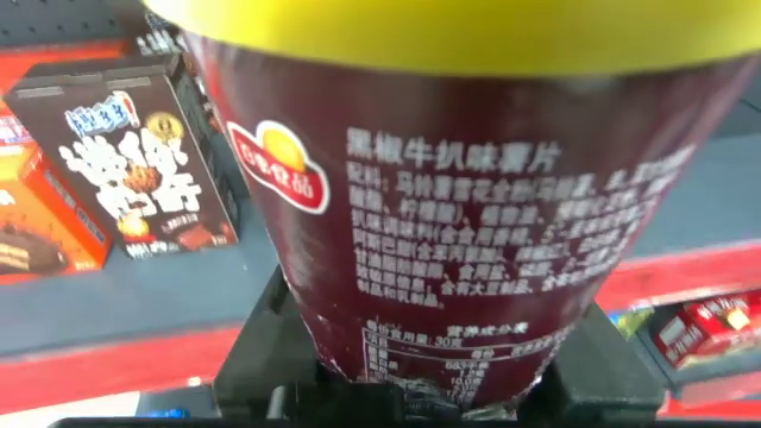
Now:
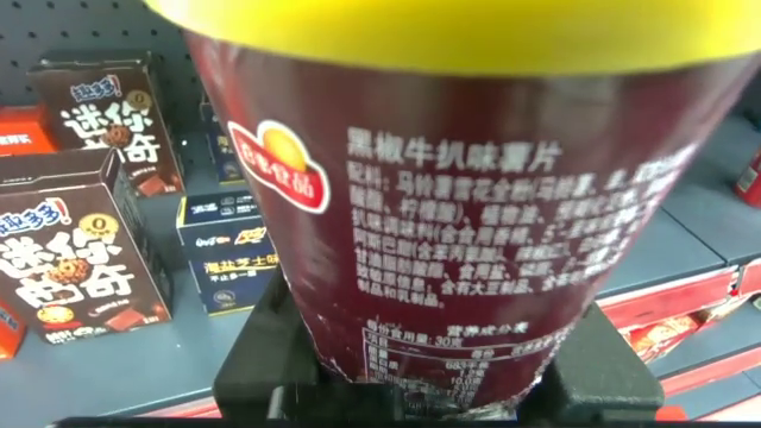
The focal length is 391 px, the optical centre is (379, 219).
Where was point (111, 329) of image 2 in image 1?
[183, 248]
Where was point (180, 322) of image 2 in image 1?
[246, 247]
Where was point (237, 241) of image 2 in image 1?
hidden
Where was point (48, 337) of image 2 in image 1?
[129, 250]
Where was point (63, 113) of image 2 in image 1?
[142, 41]
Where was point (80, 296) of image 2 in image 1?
[153, 209]
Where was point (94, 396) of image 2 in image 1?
[167, 308]
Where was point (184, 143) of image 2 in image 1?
hidden
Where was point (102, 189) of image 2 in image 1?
[166, 84]
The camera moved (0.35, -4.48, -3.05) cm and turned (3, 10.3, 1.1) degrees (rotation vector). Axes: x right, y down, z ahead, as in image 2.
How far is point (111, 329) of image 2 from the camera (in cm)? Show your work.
Match in image 1: (183, 248)
Lens distortion: small
Corrected for the turn = (183, 248) rotated by (-3, -10.3, -1.1) degrees = (85, 278)
Disparity in y = 278 - 329 = -51 px
Pixels from centre = 278 - 219 = 59 px
Depth = (focal length · move down - pixels from centre · move ahead) / disparity = (391 · (-4.48) - 59 · (-3.05)) / (-51) = (-1751.68 - (-179.95)) / (-51) = -1571.73 / (-51) = 30.8 cm
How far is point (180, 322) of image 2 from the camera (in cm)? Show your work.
Match in image 1: (246, 247)
Lens distortion: small
Corrected for the turn = (246, 247) rotated by (-3, -10.3, -1.1) degrees = (161, 274)
Disparity in y = 274 - 322 = -48 px
Pixels from centre = 274 - 219 = 55 px
Depth = (focal length · move down - pixels from centre · move ahead) / disparity = (391 · (-4.48) - 55 · (-3.05)) / (-48) = (-1751.68 - (-167.75)) / (-48) = -1583.93 / (-48) = 33.0 cm
